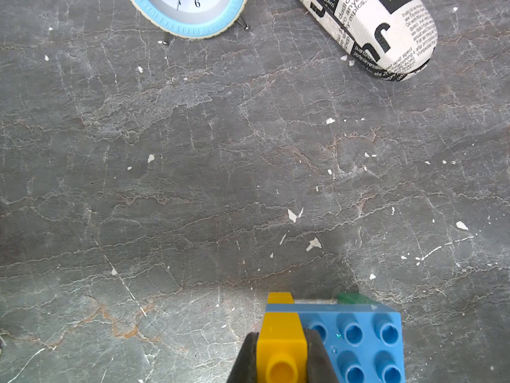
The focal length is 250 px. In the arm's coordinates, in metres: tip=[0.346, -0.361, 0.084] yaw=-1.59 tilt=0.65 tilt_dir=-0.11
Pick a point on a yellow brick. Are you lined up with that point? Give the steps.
Yellow brick: pixel (281, 365)
Spot straight below the gripper: (282, 349)
Offset right in the image ≈ -0.001 m
Offset up in the image ≈ 0.005 m (measured in the arm's xy plane; from this camera angle, the point appears below the landing spot)
Image right, in the arm's axes = (cos(yaw), sin(yaw)) = (cos(-1.59), sin(-1.59)) = (-0.019, -1.000)
Image up, in the arm's axes = (-sin(yaw), cos(yaw)) = (1.000, -0.019)
Move = offset right × image right + offset up × image up = -0.001 × (-0.019, -1.000) + 0.005 × (1.000, -0.019) = (0.005, 0.001) m
Goal = tip + move = (0.346, -0.361) + (0.005, 0.001) = (0.351, -0.360) m
Length of the move = √(0.005² + 0.001²) = 0.005 m
Lined up (within 0.02 m)? 0.005 < 0.02, so yes
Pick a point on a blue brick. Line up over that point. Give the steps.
Blue brick: pixel (353, 350)
Spot straight below the gripper: (282, 349)
Offset right in the image ≈ 0.033 m
Offset up in the image ≈ -0.005 m
Image right, in the arm's axes = (cos(yaw), sin(yaw)) = (cos(-1.59), sin(-1.59)) = (-0.019, -1.000)
Image up, in the arm's axes = (-sin(yaw), cos(yaw)) = (1.000, -0.019)
Move = offset right × image right + offset up × image up = 0.033 × (-0.019, -1.000) + (-0.005) × (1.000, -0.019) = (-0.006, -0.033) m
Goal = tip + move = (0.346, -0.361) + (-0.006, -0.033) = (0.340, -0.394) m
Length of the move = √((-0.006)² + (-0.033)²) = 0.034 m
Already lined up (within 0.02 m)? 0.034 ≥ 0.02, so no
